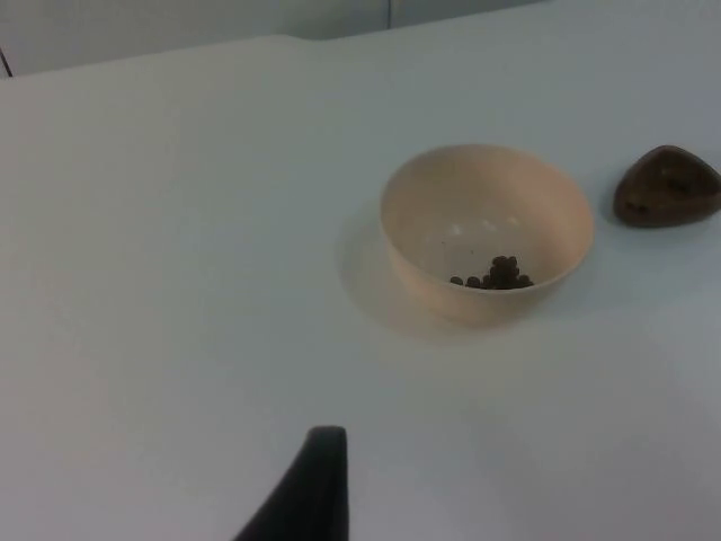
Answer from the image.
Of the two, the surface at 250,188 and the surface at 678,85, the farther is the surface at 678,85.
The Euclidean distance from the surface at 198,23 to the surface at 423,43 measures 9.1 inches.
The additional distance from the camera to the surface at 423,43, beyond the surface at 231,264, is 8.2 inches.
